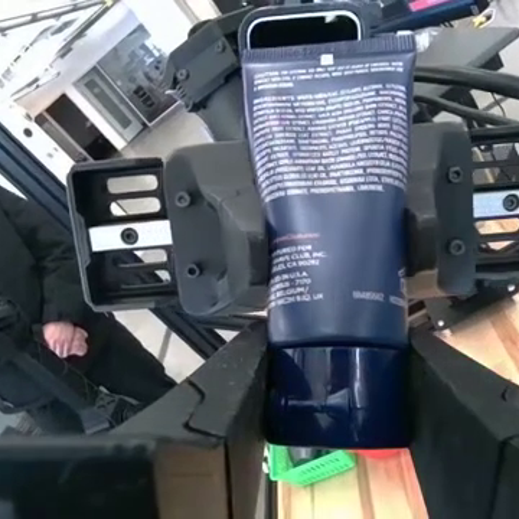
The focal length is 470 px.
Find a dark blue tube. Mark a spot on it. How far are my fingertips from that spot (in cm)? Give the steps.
Where the fingertips would meet: pixel (334, 340), depth ≈ 10.9 cm
Dark blue tube: pixel (327, 92), depth ≈ 10.6 cm
Ahead = object depth - fingertip depth = 10.6 - 10.9 = -0.3 cm
Right of the fingertips ≈ -0.2 cm
Down from the fingertips ≈ -5.7 cm
Straight-line distance = sqrt(ahead^2 + right^2 + down^2) = sqrt((-0.3)^2 + (-0.2)^2 + (-5.7)^2) = 5.7 cm
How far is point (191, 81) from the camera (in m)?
0.24
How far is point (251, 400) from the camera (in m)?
0.07
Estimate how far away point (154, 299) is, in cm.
18.0
